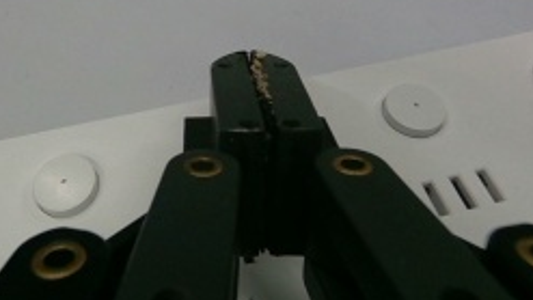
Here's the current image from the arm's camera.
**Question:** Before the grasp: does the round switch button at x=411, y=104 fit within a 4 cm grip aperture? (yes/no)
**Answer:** yes

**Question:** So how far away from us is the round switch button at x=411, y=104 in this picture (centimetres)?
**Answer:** That's 11.4 cm.

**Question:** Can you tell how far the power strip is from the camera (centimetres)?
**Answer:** Estimated at 11.1 cm.

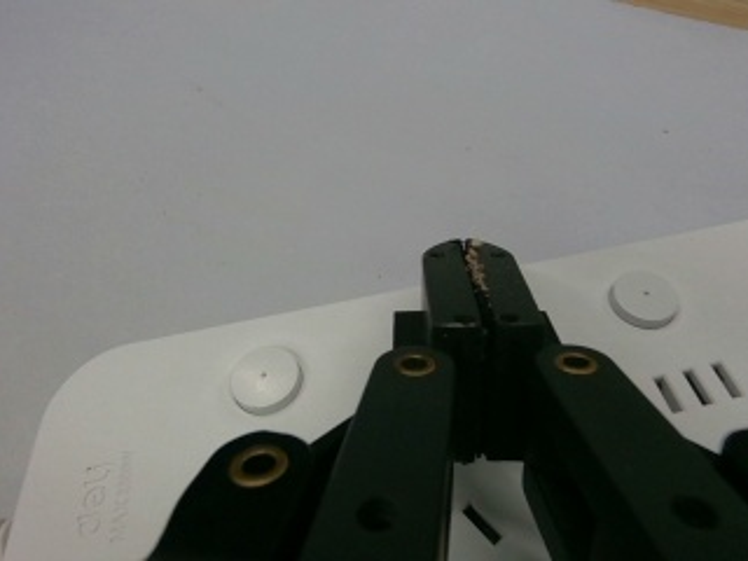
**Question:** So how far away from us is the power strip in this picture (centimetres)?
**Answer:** That's 11.1 cm.

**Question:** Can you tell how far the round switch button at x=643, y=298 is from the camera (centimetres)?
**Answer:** Estimated at 11.3 cm.

